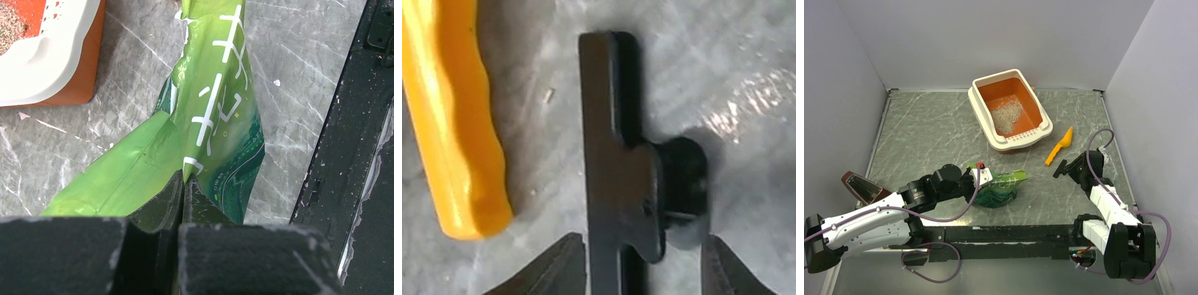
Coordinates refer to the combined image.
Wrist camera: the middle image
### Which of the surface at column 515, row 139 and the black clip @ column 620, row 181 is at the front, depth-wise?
the black clip @ column 620, row 181

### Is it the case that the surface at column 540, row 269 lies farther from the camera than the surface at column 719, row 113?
No

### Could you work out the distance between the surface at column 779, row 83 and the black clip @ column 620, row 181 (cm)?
That's roughly 5.6cm.

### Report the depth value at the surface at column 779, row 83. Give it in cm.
It's about 15.5cm away.

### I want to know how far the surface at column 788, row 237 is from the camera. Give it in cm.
16.0cm or so.

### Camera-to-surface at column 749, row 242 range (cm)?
The depth is 16.8cm.

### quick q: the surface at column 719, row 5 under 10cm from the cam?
No

